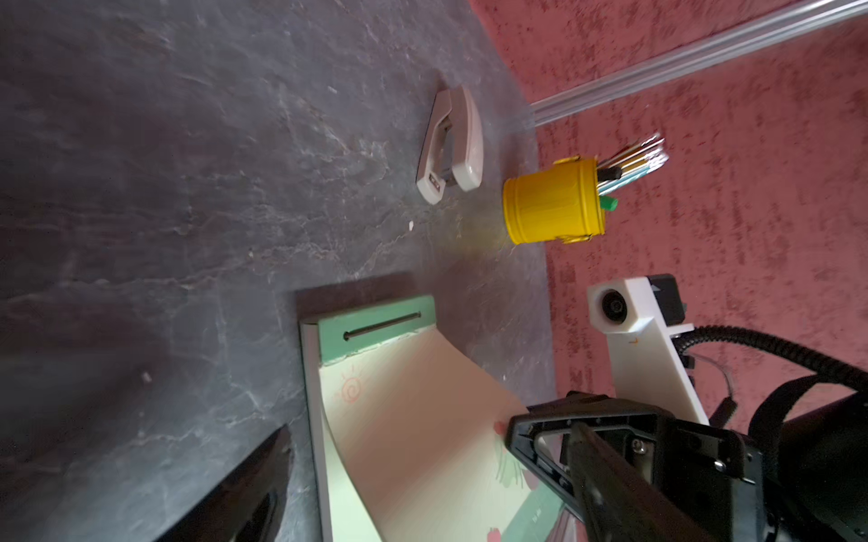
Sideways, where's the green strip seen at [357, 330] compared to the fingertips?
3.9cm to the left
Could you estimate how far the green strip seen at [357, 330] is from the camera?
16.1cm
